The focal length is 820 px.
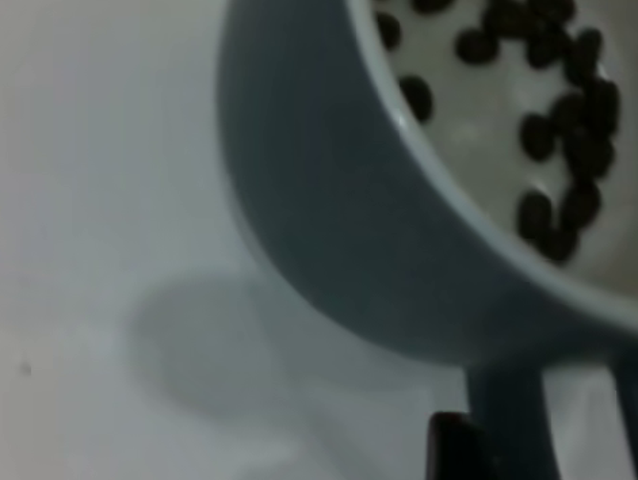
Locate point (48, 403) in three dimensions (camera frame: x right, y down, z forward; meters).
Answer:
(-0.052, 0.031, 0.157)

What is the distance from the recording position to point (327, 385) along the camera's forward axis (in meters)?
0.170

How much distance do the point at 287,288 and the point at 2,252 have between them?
0.056 metres

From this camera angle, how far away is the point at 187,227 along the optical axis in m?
0.164

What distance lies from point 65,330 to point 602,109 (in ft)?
0.406

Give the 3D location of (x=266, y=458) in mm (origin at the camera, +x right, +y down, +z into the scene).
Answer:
(-11, 44, 166)

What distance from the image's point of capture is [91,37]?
16.2cm

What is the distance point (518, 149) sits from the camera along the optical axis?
0.593 feet

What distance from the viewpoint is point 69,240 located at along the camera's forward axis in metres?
0.159

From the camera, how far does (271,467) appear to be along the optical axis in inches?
6.56

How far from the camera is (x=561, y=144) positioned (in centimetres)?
18.3

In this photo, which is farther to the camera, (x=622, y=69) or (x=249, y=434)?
(x=622, y=69)

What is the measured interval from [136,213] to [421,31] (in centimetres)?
7.2

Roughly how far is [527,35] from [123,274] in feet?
0.329

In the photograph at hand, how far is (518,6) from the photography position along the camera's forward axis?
18.2 cm

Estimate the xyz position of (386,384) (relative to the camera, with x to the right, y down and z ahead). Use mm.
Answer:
(14, 30, 172)

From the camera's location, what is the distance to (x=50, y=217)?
0.159 m

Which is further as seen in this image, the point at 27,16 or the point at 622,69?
the point at 622,69

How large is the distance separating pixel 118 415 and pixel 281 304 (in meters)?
0.038

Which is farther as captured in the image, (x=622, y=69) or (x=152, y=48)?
(x=622, y=69)
